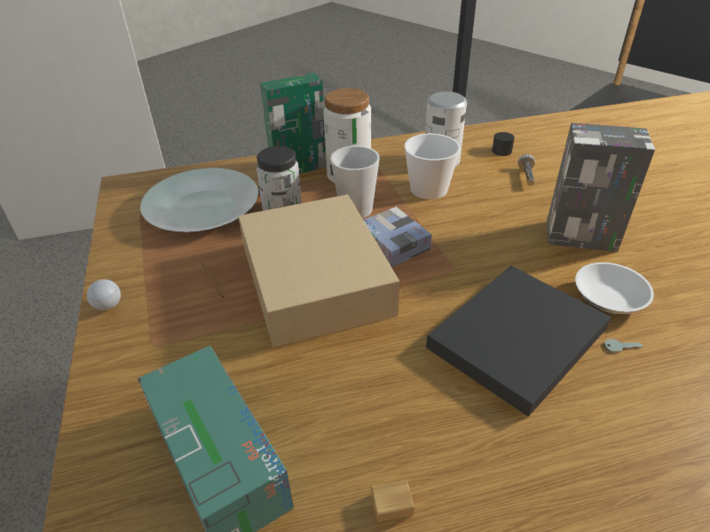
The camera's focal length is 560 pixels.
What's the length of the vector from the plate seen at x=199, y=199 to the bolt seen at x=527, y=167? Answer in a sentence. In the real scene, the plate seen at x=199, y=199 and the bolt seen at x=527, y=167 are separated by 0.563 metres, point to point.
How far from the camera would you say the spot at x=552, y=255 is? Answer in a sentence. The spot at x=552, y=255 appears at a camera distance of 0.810 metres.
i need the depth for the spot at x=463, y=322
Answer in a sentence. By my estimate, the spot at x=463, y=322 is 0.679 metres from the camera.
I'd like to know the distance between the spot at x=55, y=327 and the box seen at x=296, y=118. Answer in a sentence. The box seen at x=296, y=118 lies at a distance from the spot at x=55, y=327 of about 1.445 metres.
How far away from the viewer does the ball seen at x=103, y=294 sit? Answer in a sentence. The camera is separated from the ball seen at x=103, y=294 by 0.714 metres.
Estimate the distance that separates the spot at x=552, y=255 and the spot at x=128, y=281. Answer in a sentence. The estimated distance from the spot at x=128, y=281 to the spot at x=552, y=255 is 0.607 metres.
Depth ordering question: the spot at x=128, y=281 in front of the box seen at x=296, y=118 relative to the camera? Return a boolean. True
